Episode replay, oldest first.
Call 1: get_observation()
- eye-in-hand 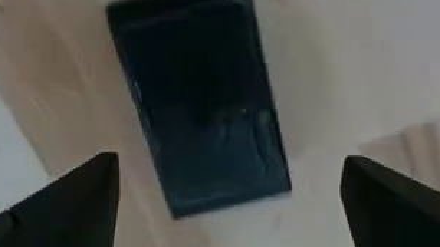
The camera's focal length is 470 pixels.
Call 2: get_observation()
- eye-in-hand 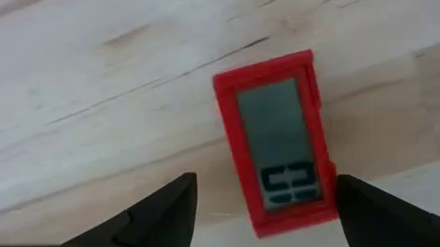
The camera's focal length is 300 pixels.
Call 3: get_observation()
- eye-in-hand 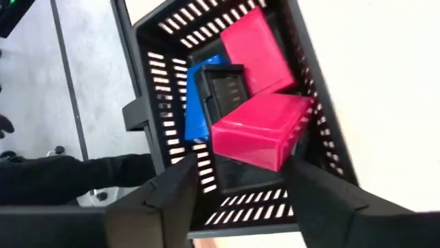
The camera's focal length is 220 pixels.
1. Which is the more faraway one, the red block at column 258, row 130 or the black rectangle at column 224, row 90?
black rectangle
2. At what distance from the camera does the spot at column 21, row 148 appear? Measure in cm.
212
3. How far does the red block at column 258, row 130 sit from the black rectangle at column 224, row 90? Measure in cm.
6
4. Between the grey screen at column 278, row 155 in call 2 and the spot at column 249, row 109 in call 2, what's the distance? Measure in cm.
2
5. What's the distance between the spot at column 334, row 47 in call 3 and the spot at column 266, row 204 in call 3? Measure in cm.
11
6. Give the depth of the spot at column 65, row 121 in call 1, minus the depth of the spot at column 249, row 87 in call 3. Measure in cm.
-3
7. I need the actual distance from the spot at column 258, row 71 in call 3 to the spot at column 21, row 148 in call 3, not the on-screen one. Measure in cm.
276
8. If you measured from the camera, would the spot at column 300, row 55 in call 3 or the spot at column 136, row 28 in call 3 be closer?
spot at column 300, row 55 in call 3
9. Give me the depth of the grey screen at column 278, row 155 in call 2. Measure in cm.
11
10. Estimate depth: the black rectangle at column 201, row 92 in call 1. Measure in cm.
12
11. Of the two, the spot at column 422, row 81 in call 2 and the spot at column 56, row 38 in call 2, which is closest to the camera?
spot at column 422, row 81 in call 2
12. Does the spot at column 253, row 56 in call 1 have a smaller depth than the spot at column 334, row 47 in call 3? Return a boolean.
true
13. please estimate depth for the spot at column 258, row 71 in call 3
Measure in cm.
16
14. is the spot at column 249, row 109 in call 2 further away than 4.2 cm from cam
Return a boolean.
true
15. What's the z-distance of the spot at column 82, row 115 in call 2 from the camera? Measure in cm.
14
